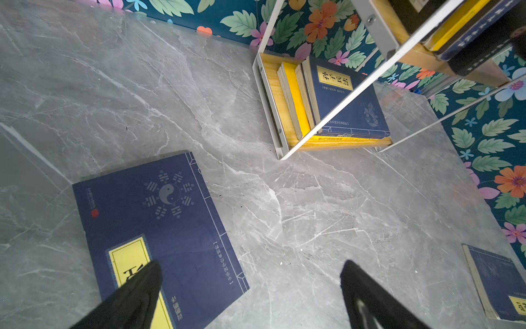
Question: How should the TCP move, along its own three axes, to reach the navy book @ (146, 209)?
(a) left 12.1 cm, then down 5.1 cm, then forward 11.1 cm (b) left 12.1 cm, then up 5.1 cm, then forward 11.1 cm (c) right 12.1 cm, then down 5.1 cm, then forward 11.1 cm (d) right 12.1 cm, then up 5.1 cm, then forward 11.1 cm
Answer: a

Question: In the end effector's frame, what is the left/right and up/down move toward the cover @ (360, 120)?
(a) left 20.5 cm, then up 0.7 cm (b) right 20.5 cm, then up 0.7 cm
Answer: b

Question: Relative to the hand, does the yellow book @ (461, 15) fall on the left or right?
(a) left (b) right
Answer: b

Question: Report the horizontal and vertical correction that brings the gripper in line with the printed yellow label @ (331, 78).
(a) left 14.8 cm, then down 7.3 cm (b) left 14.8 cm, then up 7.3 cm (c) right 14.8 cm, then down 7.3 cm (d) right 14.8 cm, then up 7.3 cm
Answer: d

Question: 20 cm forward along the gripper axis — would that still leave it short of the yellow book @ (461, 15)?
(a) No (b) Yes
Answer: a

